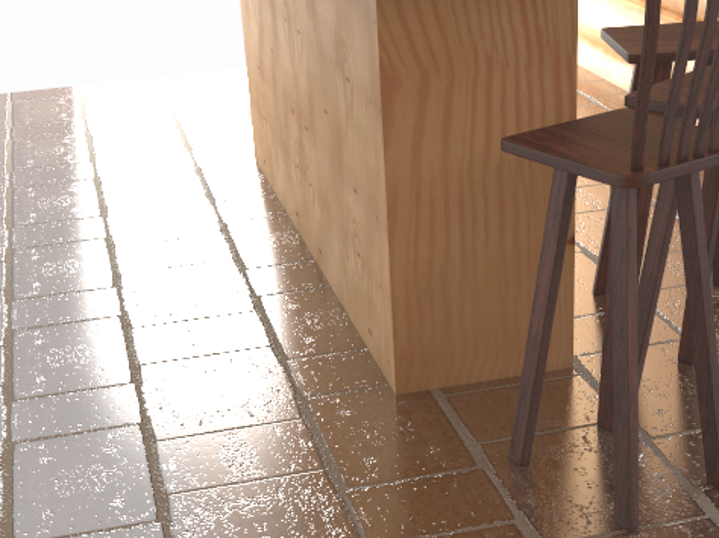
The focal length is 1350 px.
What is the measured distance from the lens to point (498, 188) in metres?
3.68

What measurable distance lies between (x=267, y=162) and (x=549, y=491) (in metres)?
2.80

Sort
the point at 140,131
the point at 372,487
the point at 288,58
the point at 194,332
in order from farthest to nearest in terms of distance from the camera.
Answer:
the point at 140,131
the point at 288,58
the point at 194,332
the point at 372,487

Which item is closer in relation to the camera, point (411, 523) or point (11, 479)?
point (411, 523)

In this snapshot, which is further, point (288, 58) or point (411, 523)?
point (288, 58)

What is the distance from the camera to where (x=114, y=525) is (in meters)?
3.24

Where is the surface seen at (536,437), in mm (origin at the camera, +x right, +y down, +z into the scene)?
(468, 446, 3535)

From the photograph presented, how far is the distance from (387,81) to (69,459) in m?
1.30

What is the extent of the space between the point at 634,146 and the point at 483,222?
946mm

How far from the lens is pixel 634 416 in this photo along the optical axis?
303 centimetres

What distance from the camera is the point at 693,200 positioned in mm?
3020

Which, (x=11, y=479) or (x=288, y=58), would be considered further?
(x=288, y=58)

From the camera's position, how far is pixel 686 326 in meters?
3.86

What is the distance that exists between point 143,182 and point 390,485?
9.50 feet

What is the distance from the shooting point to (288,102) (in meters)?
4.97

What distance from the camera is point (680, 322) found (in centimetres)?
418

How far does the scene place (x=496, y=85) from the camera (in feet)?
11.7

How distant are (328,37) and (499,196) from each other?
792mm

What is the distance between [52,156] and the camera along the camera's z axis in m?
6.36

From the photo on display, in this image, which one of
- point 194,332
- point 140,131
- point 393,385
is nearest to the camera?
point 393,385

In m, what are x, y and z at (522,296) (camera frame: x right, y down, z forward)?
(0.46, 0.08, 3.80)

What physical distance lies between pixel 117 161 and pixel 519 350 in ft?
9.61

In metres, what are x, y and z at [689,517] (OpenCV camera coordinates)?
(0.78, 0.58, 3.12)
